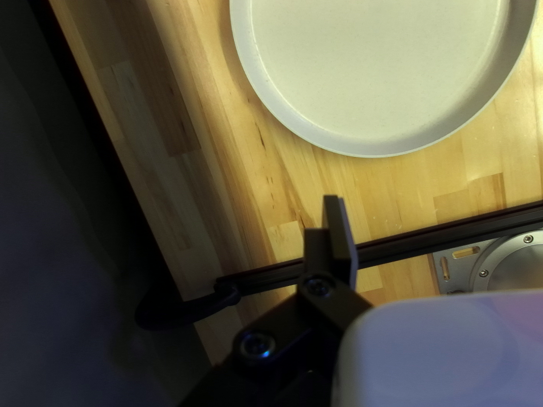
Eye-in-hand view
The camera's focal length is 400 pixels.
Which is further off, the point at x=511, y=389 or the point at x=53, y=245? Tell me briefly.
The point at x=53, y=245 is farther.
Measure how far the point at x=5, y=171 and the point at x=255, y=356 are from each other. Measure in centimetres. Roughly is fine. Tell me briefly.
They're about 41 cm apart.
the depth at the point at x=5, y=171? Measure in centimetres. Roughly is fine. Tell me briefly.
Close to 40 cm.
